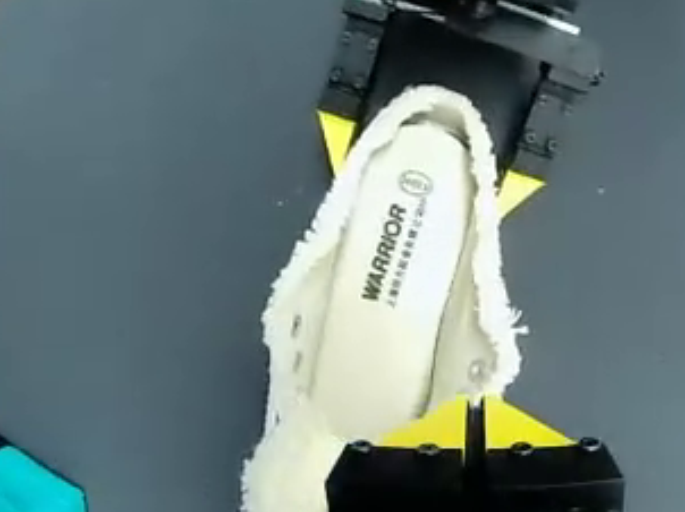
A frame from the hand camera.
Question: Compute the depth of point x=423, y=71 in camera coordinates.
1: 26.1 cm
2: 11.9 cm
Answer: 1

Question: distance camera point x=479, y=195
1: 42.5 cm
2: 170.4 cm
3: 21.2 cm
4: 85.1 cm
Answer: 3

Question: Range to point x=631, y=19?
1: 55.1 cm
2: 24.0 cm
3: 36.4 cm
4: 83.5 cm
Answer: 2

